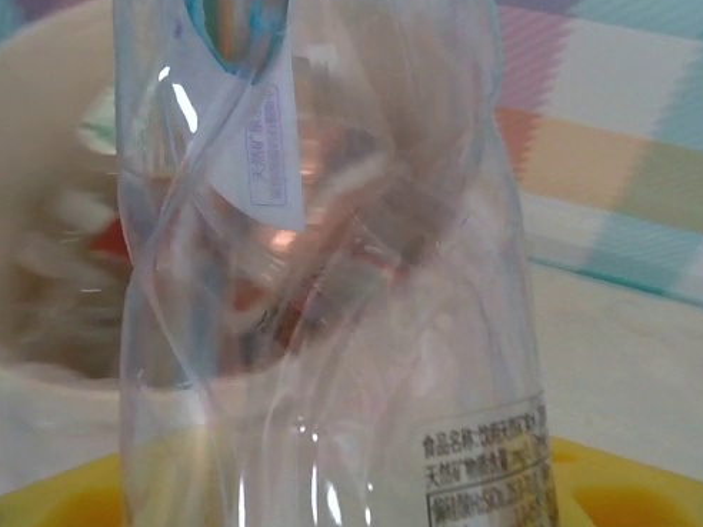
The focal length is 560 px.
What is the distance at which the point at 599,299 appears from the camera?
1.785 ft

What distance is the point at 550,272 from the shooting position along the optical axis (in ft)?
1.849

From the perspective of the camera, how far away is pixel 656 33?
0.370 meters

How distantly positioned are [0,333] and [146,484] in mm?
249

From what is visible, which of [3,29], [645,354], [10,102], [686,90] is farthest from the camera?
[645,354]

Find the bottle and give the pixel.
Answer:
(336,257)

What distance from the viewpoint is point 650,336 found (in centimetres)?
52.1

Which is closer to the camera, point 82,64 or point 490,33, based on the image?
point 82,64

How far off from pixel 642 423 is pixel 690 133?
241mm

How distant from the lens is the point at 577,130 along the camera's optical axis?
45.1 centimetres

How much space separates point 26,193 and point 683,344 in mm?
542

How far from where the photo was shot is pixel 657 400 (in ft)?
1.591

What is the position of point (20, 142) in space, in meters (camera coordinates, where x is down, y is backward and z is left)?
(-0.067, -0.305, 0.182)

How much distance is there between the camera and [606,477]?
0.234ft

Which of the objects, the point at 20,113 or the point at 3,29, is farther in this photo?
the point at 3,29

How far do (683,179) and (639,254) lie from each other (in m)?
0.101

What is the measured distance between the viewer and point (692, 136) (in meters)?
0.420

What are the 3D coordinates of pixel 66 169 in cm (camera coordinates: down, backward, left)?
(-5.8, -34.0, 17.4)
